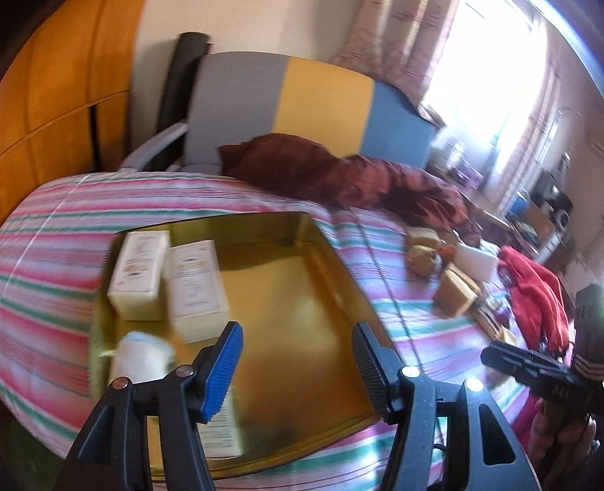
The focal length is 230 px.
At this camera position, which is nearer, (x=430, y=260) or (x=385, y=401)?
(x=385, y=401)

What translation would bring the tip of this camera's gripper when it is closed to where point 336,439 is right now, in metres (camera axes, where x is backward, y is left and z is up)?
(-0.010, -0.031, -0.101)

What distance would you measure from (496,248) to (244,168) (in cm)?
88.4

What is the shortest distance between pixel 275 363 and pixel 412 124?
1.119 meters

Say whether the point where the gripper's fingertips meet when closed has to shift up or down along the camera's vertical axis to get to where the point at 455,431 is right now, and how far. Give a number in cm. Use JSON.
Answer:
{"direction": "down", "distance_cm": 2.2}

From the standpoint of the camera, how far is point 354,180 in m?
0.403

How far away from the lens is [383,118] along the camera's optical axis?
0.822 metres

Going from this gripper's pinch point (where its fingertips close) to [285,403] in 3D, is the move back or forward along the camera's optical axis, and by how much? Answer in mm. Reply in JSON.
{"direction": "forward", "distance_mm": 65}

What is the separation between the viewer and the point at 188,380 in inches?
2.75

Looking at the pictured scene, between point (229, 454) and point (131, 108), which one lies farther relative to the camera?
point (131, 108)

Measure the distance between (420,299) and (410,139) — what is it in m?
0.901

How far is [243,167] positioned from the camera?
453mm

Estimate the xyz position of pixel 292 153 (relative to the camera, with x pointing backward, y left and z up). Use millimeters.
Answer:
(-418, 8, 217)

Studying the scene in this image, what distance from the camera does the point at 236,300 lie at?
0.264m

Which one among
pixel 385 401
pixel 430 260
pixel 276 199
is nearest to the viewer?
pixel 385 401

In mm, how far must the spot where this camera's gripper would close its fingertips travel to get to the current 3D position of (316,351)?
130

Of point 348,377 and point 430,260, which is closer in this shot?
point 348,377

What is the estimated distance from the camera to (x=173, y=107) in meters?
0.755

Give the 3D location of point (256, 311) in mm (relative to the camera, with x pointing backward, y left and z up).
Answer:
(-261, 46, -55)

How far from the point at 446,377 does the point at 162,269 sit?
376 millimetres

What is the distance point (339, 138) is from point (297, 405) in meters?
0.959

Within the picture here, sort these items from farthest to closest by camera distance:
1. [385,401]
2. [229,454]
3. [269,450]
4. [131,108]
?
[131,108] → [269,450] → [229,454] → [385,401]

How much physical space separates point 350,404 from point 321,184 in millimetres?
349

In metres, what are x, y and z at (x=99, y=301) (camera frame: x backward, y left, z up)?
(-0.168, 0.197, -0.038)

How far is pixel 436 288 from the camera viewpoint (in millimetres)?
371

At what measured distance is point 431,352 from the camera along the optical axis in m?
0.266

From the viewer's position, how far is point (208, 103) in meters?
0.739
